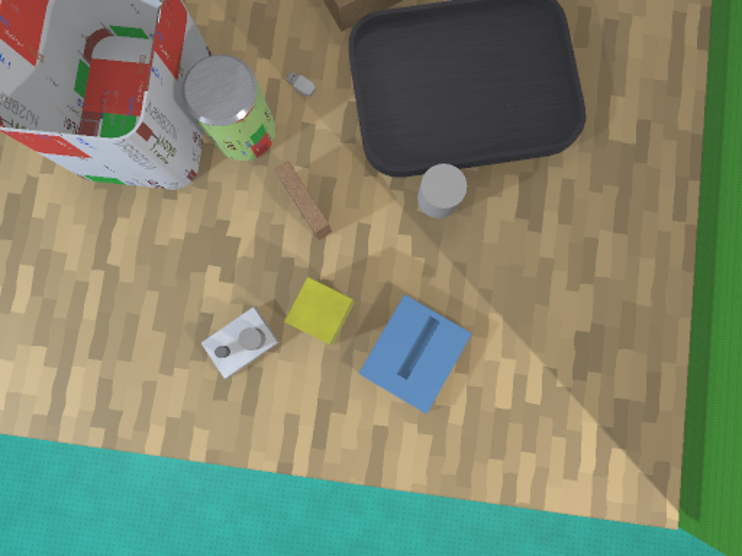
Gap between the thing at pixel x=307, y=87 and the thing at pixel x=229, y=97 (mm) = 40
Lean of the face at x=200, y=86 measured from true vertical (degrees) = 90
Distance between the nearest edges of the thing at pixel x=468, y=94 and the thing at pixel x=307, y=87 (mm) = 44
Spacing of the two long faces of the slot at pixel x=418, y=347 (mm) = 13
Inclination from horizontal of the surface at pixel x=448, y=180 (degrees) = 0
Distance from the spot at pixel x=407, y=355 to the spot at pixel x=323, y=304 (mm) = 112
